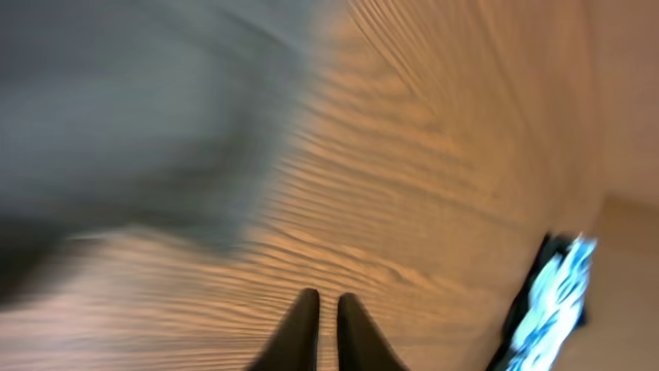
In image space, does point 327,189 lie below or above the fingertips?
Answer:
Above
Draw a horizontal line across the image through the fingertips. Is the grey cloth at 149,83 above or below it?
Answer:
Above
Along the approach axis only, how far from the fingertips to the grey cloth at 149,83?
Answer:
About 6.4cm
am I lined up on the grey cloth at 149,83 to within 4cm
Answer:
No
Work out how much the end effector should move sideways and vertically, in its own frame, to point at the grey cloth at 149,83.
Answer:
Left by 7.0cm, then up by 5.1cm
